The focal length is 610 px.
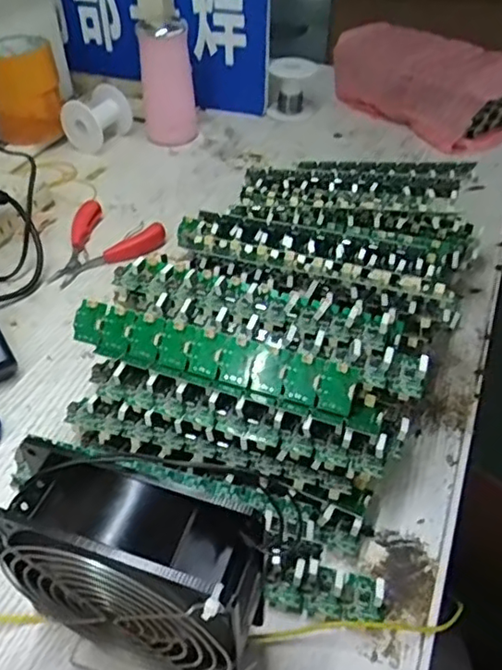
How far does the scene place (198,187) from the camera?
673 mm

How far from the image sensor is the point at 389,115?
765mm

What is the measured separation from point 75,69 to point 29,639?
0.755 metres

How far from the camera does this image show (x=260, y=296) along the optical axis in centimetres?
42.5

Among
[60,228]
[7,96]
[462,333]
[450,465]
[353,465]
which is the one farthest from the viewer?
[7,96]

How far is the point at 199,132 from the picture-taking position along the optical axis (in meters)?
0.760

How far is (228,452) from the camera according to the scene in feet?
1.278

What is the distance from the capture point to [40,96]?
69.0 cm

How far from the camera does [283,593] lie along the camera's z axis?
348mm

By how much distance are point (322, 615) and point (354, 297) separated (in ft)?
0.663

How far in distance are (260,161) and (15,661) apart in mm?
564

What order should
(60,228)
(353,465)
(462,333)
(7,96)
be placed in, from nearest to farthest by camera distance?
1. (353,465)
2. (462,333)
3. (60,228)
4. (7,96)

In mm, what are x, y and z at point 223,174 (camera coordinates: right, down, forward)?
(-32, -184, 688)

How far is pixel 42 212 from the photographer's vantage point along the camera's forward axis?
633mm

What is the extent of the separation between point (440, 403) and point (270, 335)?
0.146m

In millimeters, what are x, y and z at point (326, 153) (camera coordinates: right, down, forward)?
(89, -214, 711)

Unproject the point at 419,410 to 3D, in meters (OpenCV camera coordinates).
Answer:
(0.123, 0.055, 0.448)

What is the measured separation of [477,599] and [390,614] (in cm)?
63.2

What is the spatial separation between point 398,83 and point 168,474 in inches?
22.48

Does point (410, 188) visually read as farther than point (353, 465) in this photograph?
Yes

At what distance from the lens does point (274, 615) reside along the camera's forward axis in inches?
13.48

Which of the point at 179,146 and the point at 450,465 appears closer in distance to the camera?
the point at 450,465

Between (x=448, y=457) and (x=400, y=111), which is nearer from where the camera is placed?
(x=448, y=457)
